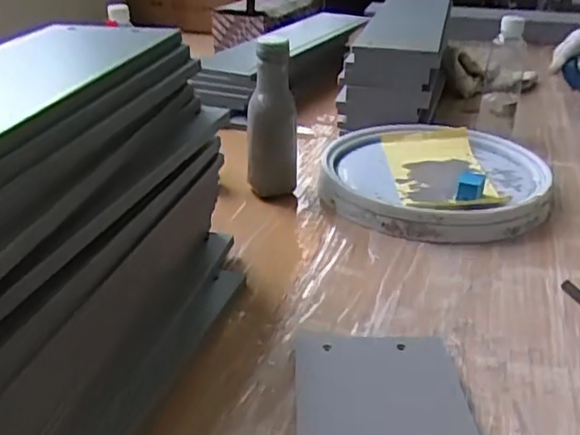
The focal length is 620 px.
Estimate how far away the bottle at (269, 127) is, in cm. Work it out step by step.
Edges: (272, 36), (272, 197)
Real size: about 20.6 cm
Apparent size = 197 - 36 = 161 px
Depth = focal length * real size / apparent size = 620 * 20.6 / 161 = 79.3 cm
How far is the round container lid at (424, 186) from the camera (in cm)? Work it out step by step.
Edges: (319, 172), (553, 195)
Real size: about 32.7 cm
Apparent size = sqrt((553 - 319)^2 + (195 - 172)^2) = 235 px
Depth = focal length * real size / apparent size = 620 * 32.7 / 235 = 86.3 cm
